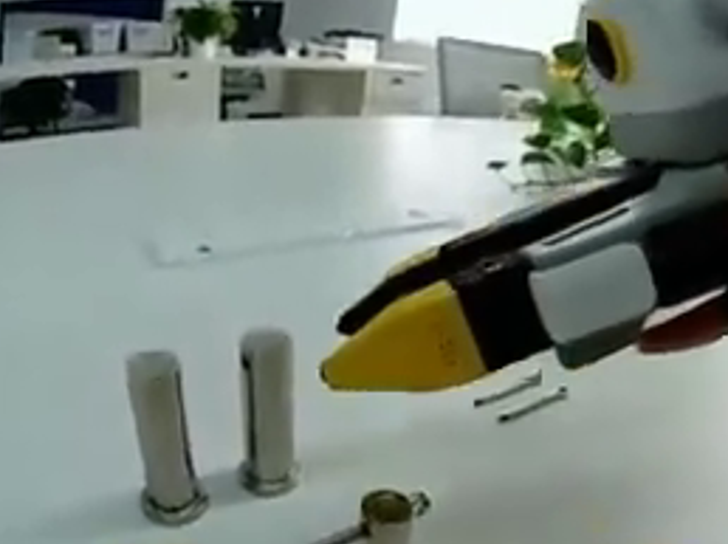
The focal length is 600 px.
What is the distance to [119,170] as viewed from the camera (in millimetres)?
681

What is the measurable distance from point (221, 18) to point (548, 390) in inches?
129.92

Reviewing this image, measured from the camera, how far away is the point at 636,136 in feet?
0.59

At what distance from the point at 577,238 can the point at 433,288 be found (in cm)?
4.5

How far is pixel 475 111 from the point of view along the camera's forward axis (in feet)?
5.58

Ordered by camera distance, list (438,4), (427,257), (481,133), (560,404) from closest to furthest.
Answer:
1. (427,257)
2. (560,404)
3. (481,133)
4. (438,4)

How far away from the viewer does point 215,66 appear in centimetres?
284.8

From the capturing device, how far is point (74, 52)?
4.27m

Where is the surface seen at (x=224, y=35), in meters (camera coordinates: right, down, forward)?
(-0.804, -1.353, 3.168)

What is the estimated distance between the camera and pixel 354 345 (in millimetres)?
181

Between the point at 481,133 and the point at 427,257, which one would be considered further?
the point at 481,133

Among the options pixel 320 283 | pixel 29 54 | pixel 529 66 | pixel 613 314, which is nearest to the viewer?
pixel 613 314

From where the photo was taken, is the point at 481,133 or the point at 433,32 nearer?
the point at 481,133

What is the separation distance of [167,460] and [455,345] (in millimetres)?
110

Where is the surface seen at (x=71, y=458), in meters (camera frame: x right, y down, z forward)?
(-0.128, 0.079, 0.230)

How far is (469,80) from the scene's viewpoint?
1.69m

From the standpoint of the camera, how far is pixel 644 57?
15.5 centimetres

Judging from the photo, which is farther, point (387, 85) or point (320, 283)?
point (387, 85)

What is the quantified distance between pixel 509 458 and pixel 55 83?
3882 millimetres

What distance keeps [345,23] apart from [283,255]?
16.018 feet

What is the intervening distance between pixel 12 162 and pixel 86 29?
14.627 ft

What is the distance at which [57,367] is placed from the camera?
0.29 meters

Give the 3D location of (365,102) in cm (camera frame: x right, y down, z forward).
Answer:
(0.3, -95.8, 329.6)
